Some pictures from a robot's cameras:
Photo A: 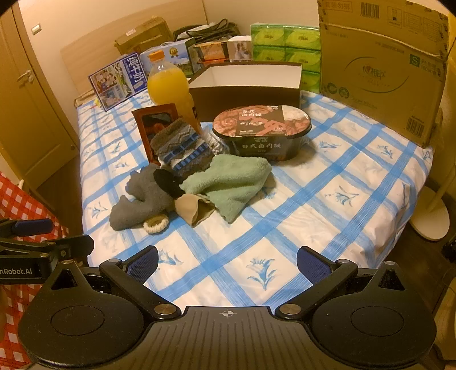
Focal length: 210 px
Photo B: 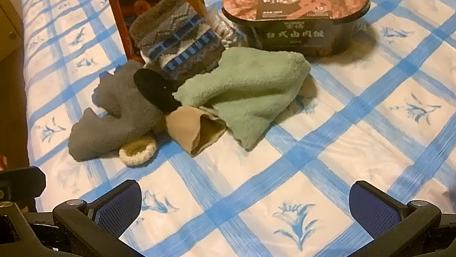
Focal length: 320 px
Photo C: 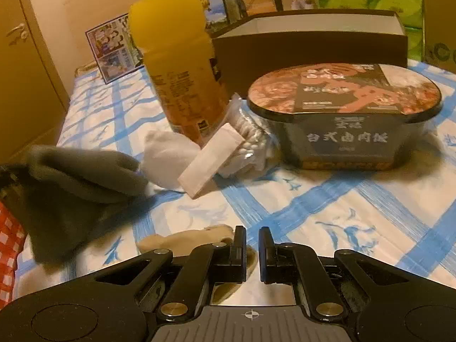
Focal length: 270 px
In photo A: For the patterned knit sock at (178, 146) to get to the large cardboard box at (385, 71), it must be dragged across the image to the right.
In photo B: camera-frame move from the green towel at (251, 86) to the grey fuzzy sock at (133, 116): 147 millimetres to the left, 37 millimetres down and 1 millimetre forward
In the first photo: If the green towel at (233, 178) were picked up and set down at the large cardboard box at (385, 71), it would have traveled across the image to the right.
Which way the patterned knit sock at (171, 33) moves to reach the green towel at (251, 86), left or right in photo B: right.
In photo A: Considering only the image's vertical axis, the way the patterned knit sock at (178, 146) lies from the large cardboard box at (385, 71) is down.
